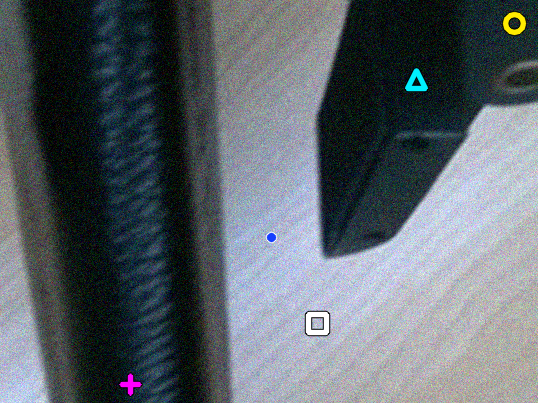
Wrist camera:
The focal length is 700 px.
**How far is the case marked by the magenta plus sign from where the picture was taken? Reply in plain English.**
About 0.102 metres.

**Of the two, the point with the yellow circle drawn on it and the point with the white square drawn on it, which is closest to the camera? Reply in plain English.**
The point with the yellow circle drawn on it, it seems.

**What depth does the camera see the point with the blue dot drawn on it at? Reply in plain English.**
I'd estimate 0.200 metres.

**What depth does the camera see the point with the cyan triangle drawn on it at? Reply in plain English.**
Close to 0.077 metres.

